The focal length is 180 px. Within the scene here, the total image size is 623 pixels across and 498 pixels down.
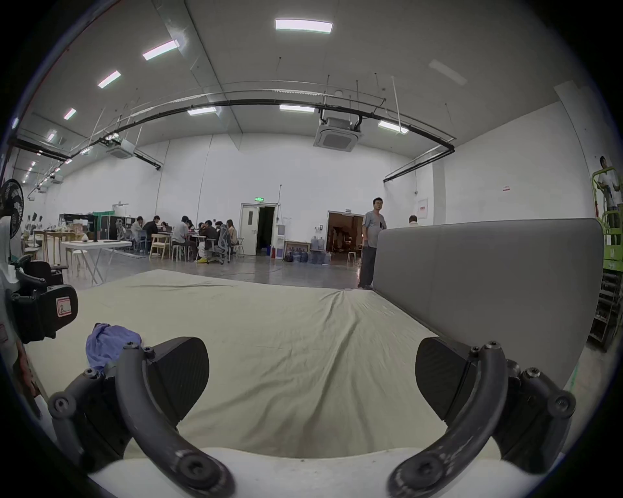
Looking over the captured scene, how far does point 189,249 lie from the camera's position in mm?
4495

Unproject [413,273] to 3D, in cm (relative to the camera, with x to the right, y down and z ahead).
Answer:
(56.1, 13.4, 90.7)

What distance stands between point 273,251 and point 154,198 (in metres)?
6.32

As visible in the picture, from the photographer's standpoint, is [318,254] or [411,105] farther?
[318,254]

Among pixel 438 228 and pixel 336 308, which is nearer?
pixel 438 228

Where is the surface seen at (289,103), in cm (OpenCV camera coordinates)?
(-45.7, -304.4, 306.4)

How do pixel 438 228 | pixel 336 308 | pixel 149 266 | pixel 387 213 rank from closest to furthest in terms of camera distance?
1. pixel 438 228
2. pixel 336 308
3. pixel 149 266
4. pixel 387 213

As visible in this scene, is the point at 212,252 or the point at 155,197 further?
the point at 155,197

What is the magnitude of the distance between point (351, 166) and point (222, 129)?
19.022 feet

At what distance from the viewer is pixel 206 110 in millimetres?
4473

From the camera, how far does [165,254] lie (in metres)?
4.27

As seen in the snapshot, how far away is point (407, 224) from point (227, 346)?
8.54 meters

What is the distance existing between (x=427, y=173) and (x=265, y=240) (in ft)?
24.80

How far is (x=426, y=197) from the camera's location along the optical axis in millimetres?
6693

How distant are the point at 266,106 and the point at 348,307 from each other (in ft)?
22.24

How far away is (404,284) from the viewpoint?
996 mm

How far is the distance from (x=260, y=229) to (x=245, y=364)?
7228mm

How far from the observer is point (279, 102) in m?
3.02

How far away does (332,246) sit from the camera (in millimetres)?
8003

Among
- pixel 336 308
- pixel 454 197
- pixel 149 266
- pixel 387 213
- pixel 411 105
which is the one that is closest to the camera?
pixel 336 308

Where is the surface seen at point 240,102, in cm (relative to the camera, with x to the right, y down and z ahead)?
(-149.5, -312.0, 290.7)

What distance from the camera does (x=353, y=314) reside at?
93.0cm

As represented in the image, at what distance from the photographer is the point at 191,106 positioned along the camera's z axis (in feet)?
9.01
